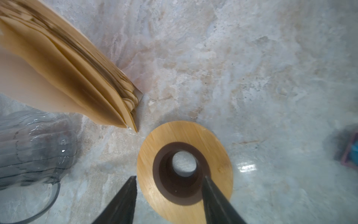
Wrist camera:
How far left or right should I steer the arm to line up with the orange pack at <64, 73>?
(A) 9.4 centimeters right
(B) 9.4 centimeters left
(B)
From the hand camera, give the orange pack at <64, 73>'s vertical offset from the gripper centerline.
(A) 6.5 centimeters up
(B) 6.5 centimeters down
(A)
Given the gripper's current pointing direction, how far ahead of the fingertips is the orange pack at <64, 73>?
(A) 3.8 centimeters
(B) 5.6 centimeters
(B)
